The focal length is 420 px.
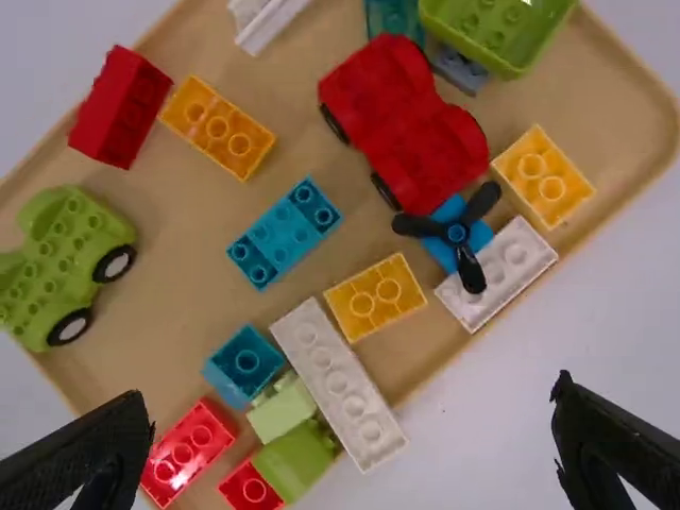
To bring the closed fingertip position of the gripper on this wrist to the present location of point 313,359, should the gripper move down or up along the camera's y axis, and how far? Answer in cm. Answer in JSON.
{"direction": "down", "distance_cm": 2.2}

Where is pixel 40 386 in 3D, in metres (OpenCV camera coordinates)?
(-0.205, 0.084, 0.272)

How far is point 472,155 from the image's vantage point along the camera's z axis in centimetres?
21.5

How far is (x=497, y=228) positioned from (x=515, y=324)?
5.7cm

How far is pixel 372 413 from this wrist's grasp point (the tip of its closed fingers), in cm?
14.4

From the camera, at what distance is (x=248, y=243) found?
237mm

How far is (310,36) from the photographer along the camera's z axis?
0.251 metres

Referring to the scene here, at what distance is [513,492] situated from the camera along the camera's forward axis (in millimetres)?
242

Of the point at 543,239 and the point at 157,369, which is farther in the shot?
the point at 157,369

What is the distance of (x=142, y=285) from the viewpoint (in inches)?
10.31

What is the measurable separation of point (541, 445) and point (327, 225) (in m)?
0.178

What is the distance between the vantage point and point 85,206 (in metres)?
0.242

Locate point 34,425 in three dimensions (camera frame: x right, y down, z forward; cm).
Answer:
(-20.9, 11.0, 27.3)

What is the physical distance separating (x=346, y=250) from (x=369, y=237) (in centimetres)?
1.5

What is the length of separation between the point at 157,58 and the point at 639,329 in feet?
1.096

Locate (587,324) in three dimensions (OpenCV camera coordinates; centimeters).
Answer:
(13.8, 3.8, 23.8)

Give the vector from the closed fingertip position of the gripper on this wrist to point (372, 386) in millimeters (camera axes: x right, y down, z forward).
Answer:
(12, 36, 135)

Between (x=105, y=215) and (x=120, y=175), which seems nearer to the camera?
(x=105, y=215)

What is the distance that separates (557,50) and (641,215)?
4.18 inches

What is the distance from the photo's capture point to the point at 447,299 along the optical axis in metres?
0.231

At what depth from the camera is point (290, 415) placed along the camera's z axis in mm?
220

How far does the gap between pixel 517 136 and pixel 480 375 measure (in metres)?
0.141

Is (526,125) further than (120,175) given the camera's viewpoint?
No

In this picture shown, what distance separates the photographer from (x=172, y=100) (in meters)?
0.236

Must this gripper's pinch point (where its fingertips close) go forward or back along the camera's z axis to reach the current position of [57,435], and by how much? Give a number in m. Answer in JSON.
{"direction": "back", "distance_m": 0.024}
